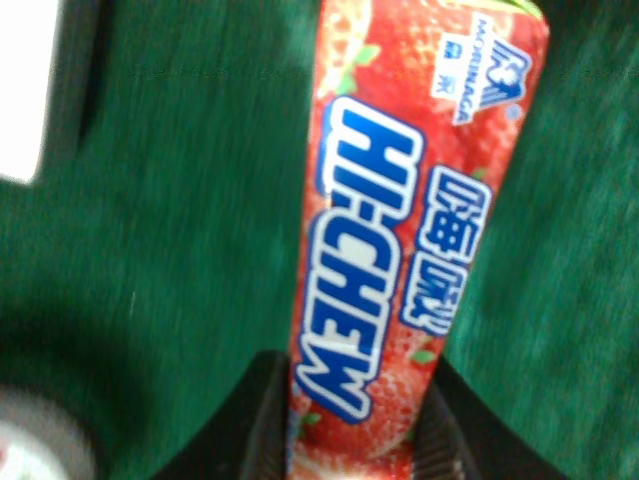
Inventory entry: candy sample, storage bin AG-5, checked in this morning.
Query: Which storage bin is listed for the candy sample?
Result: The candy sample is listed in storage bin AG-5.
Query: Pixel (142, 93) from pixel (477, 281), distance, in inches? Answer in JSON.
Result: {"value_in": 5.8}
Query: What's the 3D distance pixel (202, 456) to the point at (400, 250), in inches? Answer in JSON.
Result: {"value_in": 1.5}
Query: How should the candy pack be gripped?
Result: Gently by its sides, without crushing it
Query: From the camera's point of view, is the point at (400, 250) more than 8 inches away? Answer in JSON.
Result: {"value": false}
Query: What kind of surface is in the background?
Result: A dark green, textured surface
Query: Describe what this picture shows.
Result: A red Hi-Chew candy pack is held between two dark gripper fingers above a green surface, with parts of a white object and a round object visible at the left edge.
